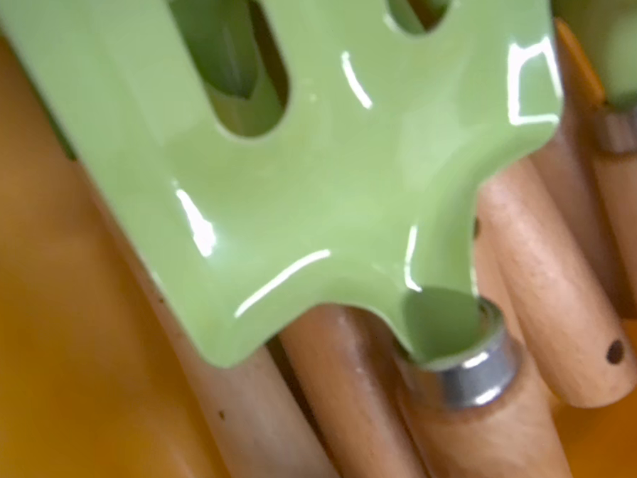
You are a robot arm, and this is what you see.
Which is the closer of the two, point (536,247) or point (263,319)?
Point (263,319) is in front.
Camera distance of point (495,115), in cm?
7.1 cm or so.
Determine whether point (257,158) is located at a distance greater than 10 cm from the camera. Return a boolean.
false
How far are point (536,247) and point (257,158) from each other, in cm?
That's roughly 6.8 cm.
